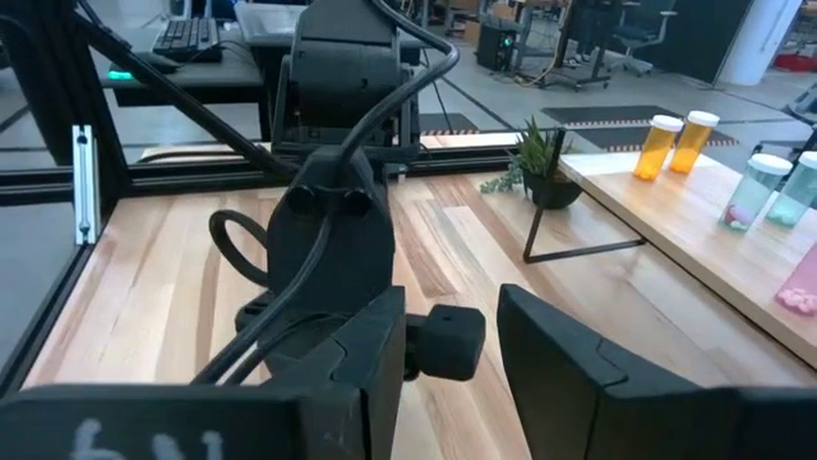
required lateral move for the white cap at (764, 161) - Right
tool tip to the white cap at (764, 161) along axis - 0.234 metres
